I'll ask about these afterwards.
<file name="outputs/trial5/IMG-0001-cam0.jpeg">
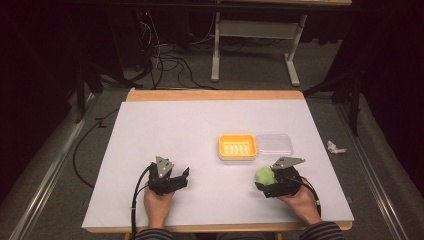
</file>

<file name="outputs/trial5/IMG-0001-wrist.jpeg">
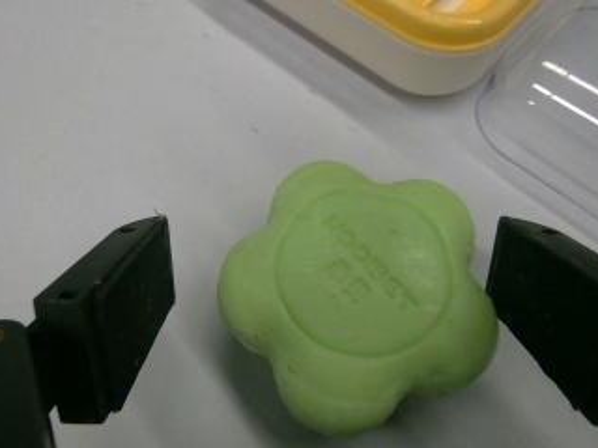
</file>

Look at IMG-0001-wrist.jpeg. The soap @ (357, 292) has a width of 2.3 inches.
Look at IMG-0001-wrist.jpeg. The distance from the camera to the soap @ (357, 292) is 3.4 inches.
